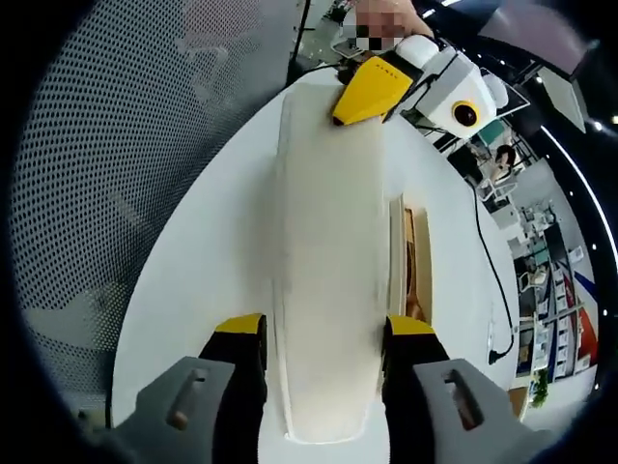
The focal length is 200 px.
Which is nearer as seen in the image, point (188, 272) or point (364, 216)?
point (364, 216)

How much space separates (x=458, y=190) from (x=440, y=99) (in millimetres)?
420

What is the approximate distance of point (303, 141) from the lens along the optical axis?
94 mm

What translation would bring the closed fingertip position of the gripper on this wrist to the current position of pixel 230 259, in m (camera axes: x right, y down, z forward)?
(-0.077, -0.031, 0.009)

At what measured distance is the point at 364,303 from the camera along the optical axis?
9.1 centimetres

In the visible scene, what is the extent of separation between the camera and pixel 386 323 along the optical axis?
96mm

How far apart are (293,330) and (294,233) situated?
0.045m

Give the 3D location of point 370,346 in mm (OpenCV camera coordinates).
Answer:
(25, 61, 88)

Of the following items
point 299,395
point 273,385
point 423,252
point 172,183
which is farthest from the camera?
point 423,252

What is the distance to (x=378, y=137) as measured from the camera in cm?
9.7

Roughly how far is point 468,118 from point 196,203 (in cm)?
23.9

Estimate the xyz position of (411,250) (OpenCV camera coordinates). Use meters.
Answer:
(0.108, 0.029, 0.222)

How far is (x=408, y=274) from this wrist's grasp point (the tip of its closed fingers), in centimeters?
11.7

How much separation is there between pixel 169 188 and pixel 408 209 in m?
0.278

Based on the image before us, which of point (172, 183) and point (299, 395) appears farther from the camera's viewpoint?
point (172, 183)

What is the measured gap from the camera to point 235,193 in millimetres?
158

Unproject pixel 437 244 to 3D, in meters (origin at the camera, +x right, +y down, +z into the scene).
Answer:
(0.184, 0.028, 0.282)

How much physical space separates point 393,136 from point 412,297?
308 mm

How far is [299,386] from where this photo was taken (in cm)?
7.9

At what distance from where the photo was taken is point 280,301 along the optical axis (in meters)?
0.086

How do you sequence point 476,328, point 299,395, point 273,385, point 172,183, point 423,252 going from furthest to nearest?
point 476,328
point 423,252
point 172,183
point 273,385
point 299,395

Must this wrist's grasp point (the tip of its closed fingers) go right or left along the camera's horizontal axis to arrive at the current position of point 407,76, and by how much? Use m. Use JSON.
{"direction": "right", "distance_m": 0.036}

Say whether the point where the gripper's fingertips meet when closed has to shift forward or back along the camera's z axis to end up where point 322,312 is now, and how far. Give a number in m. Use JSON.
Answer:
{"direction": "back", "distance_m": 0.040}

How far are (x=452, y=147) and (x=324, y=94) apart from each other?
7.305ft

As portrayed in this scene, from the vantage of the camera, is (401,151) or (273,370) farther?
(401,151)

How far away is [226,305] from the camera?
122 millimetres

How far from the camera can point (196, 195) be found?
140 millimetres
